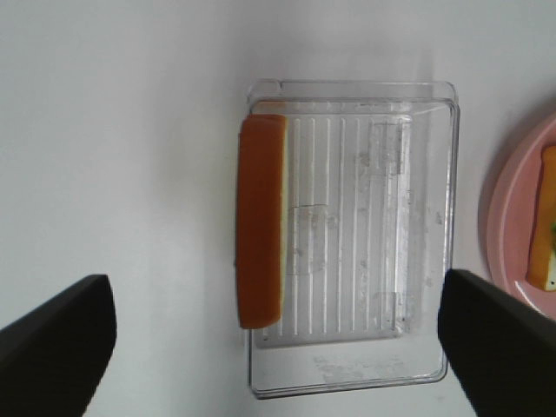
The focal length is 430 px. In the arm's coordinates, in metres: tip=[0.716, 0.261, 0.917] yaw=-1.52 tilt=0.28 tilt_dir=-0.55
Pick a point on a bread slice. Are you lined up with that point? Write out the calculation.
Bread slice: pixel (261, 226)
Going straight down, the gripper lands at: (253, 250)
Gap right in the picture ≈ 0.004 m
Gap up in the picture ≈ 0.010 m
Picture right, in the arm's axes = (cos(yaw), sin(yaw)) = (cos(-1.52), sin(-1.52)) = (0.051, -0.999)
Picture up, in the arm's axes = (-sin(yaw), cos(yaw)) = (0.999, 0.051)
Move = gap right × picture right + gap up × picture up = 0.004 × (0.051, -0.999) + 0.010 × (0.999, 0.051) = (0.010, -0.003) m
Target = tip + move = (0.716, 0.261) + (0.010, -0.003) = (0.726, 0.258) m
Length of the move = √(0.010² + (-0.003)²) = 0.010 m
Lined up (within 0.02 m)? 0.010 < 0.02, so yes
